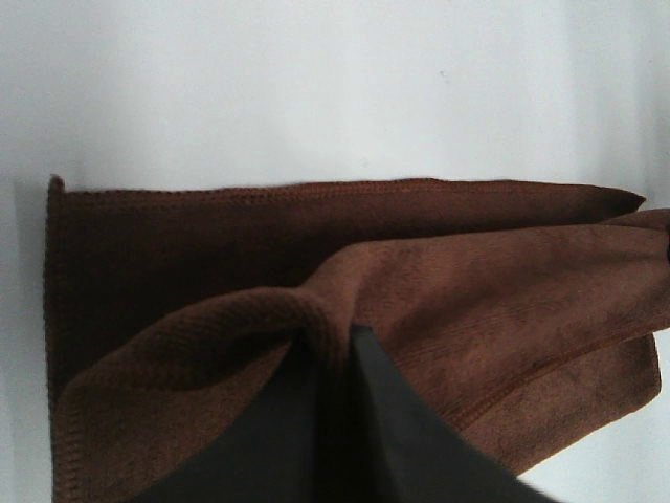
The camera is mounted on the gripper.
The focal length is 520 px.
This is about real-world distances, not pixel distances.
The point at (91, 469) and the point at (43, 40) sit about 116 mm from each other.
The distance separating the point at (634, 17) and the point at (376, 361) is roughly 378 mm.
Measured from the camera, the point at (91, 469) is 137 mm away.
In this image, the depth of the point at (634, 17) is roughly 366 mm.
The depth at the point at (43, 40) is 143 mm.
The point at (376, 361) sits 98 mm from the camera.
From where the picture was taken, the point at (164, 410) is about 147 mm away.
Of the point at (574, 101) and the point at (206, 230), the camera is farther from the point at (574, 101).
